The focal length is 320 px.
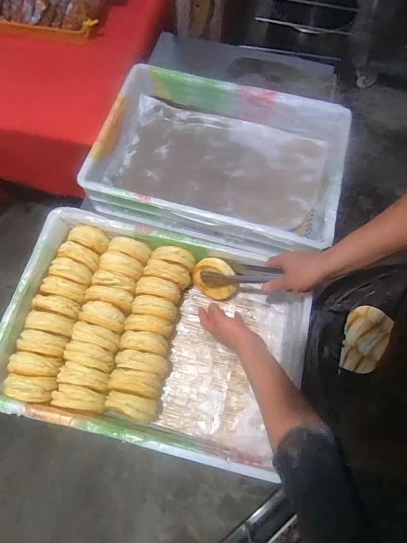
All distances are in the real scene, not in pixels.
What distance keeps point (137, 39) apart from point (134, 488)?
188.6 cm

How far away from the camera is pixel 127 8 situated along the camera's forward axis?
4.362 ft

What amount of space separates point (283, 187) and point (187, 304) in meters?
0.423

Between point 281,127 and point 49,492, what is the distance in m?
1.784

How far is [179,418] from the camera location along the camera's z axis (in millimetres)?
682

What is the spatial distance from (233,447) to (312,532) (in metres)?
0.343

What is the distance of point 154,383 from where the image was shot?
64.3 cm

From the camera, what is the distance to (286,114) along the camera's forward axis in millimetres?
889

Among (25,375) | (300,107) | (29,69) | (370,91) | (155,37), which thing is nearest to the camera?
(25,375)

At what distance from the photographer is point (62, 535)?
1.406m

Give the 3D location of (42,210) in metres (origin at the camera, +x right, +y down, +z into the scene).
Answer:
(-0.871, -0.327, 1.733)

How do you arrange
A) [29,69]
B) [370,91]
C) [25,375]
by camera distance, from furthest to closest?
[370,91]
[29,69]
[25,375]

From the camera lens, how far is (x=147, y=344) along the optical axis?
2.104 feet

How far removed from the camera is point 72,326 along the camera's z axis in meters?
0.686

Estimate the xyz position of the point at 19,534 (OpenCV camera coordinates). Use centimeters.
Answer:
(-80.0, 114.3, 139.4)

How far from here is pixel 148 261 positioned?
0.713 m

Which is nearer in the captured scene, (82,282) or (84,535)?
(82,282)

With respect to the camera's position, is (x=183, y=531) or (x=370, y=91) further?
(x=370, y=91)

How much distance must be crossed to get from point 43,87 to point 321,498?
157.0cm

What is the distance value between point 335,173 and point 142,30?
3.652ft

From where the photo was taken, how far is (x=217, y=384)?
711mm

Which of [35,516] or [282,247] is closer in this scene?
[282,247]

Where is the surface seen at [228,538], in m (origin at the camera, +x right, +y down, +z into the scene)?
(0.097, 1.040, 1.252)
